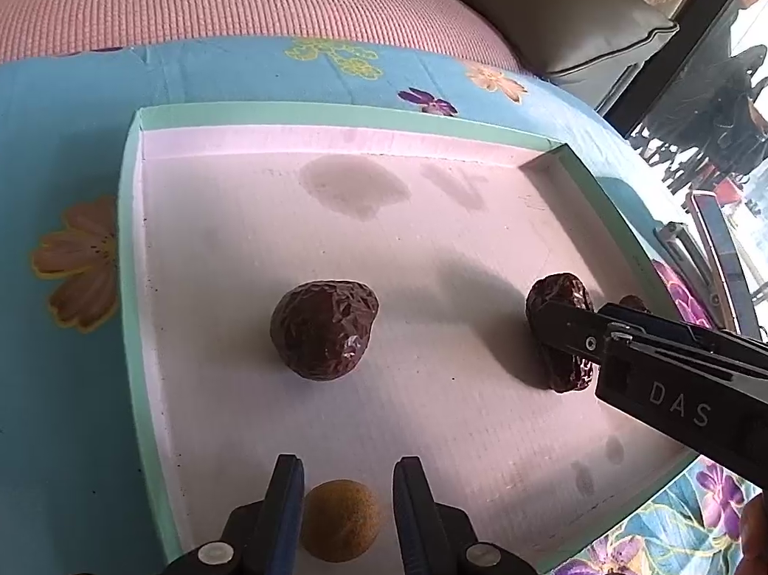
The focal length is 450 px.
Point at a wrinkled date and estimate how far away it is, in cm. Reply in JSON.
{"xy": [321, 326], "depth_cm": 14.6}
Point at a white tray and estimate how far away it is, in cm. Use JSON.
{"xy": [456, 214], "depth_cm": 24.0}
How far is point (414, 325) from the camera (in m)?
0.19
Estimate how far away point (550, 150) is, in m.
0.28
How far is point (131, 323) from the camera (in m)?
0.13
